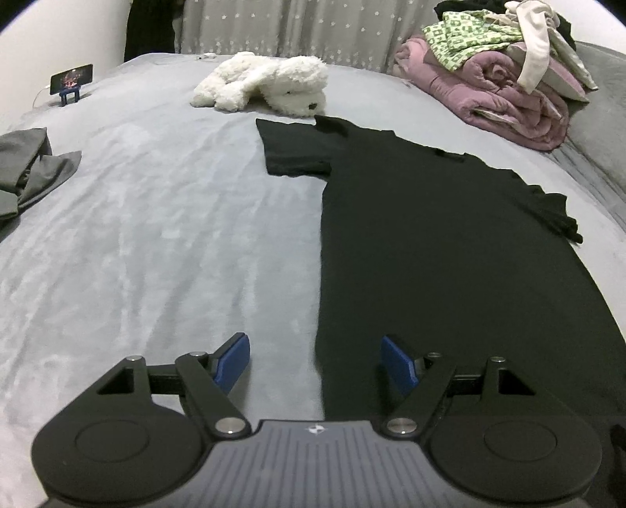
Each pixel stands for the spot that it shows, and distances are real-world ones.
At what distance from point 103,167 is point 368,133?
40.9 centimetres

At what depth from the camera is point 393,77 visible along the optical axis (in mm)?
1198

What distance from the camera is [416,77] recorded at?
3.571 ft

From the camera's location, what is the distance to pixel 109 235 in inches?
8.35

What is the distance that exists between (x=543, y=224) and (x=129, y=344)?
56.1 centimetres

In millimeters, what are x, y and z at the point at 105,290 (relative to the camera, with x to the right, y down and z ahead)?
(-159, 16, 176)

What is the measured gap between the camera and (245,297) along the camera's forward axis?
0.198m

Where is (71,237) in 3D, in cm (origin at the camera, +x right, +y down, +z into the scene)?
(-23.3, -2.9, 20.1)

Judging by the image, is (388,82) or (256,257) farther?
(388,82)

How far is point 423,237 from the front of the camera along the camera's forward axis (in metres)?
0.279

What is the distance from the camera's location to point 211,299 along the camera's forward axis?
7.53 inches

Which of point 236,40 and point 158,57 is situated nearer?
point 158,57

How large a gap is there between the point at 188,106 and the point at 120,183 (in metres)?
0.307

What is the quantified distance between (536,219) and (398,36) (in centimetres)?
233.2

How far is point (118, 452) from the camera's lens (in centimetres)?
4.3

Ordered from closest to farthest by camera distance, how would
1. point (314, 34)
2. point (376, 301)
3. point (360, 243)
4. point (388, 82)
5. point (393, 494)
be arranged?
point (393, 494) < point (376, 301) < point (360, 243) < point (388, 82) < point (314, 34)

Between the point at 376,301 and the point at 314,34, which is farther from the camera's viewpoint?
the point at 314,34

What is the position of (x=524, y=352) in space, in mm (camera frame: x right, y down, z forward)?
(184, 74, 201)

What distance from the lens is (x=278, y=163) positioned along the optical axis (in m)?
0.332

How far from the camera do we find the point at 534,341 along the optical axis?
210 millimetres

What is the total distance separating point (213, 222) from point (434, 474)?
0.248 meters

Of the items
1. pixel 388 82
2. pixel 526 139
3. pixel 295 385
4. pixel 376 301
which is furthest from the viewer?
pixel 388 82

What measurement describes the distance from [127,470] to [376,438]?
0.182 ft
